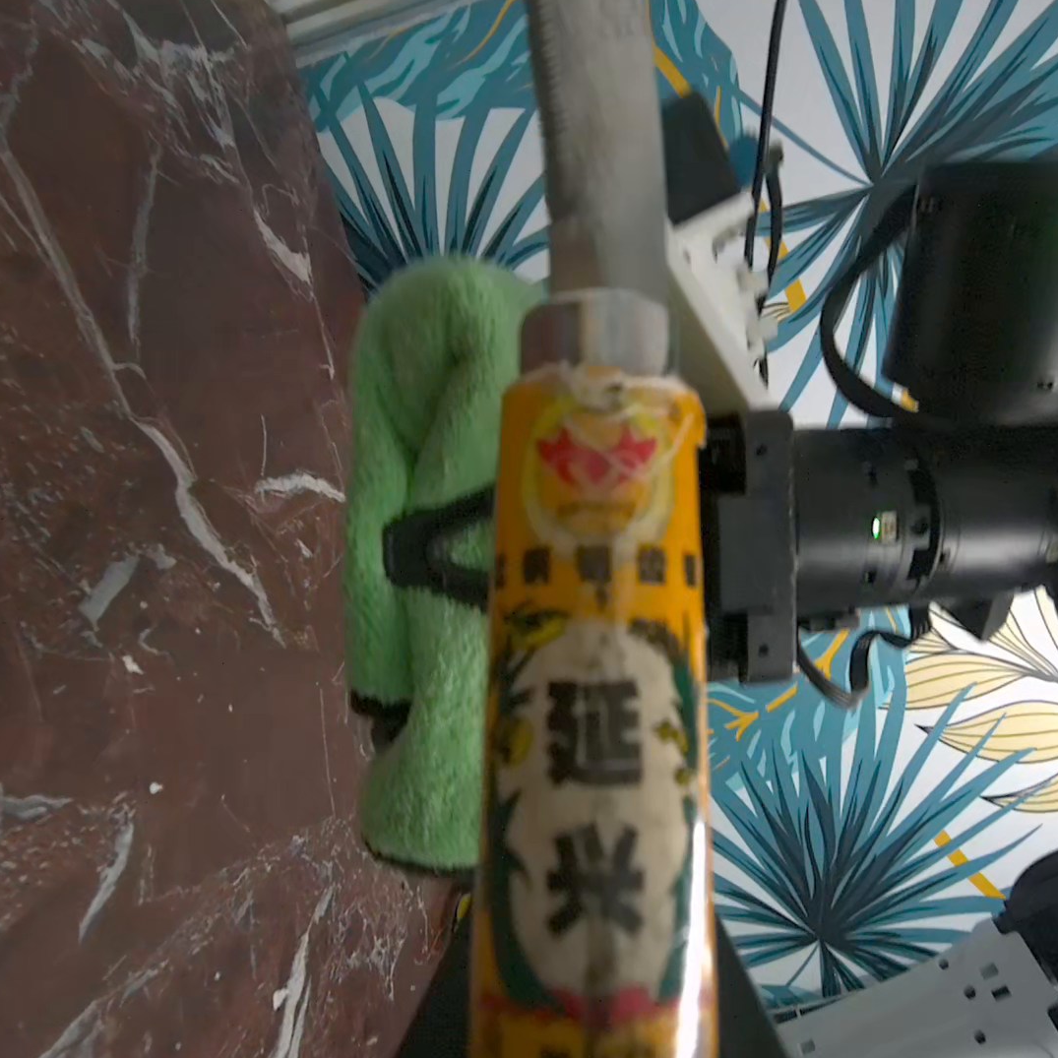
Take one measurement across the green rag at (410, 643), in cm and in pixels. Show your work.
Real span ≈ 14.1 cm
Edge pixels: (387, 859), (454, 258)
Span in the image = √((454 - 387)² + (859 - 258)²) = 605 px
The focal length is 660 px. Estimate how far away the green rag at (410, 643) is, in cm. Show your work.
Distance from the camera = focal length × real span / span in the image = 660 × 14.1 / 605 = 15.4 cm
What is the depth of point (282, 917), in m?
0.279
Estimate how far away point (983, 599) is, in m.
0.214
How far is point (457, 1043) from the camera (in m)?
0.066
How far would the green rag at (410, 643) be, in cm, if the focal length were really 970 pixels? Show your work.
Distance from the camera = focal length × real span / span in the image = 970 × 14.1 / 605 = 22.6 cm
